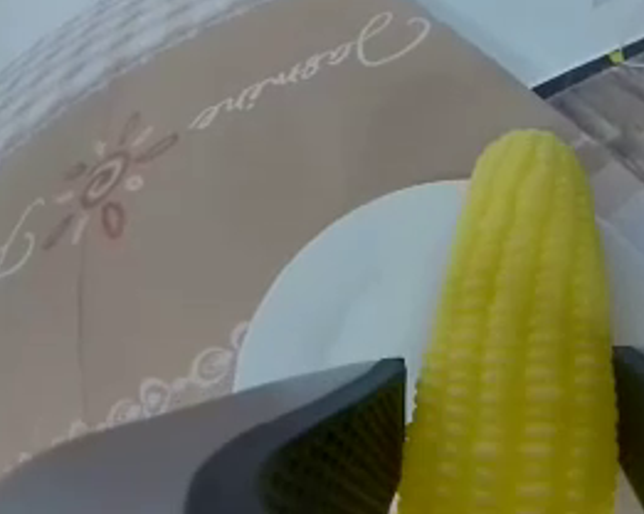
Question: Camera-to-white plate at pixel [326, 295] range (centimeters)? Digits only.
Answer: 15.4

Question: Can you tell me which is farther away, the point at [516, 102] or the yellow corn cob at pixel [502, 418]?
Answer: point at [516, 102]

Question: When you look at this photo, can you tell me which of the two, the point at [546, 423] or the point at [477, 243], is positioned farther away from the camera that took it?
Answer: point at [477, 243]

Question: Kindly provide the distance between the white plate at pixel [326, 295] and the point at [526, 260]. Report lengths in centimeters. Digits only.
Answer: 8.3

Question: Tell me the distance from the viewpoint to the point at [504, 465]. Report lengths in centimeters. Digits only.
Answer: 7.9

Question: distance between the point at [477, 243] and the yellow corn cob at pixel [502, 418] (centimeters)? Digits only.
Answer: 4.8

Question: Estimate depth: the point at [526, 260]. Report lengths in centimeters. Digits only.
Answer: 9.1

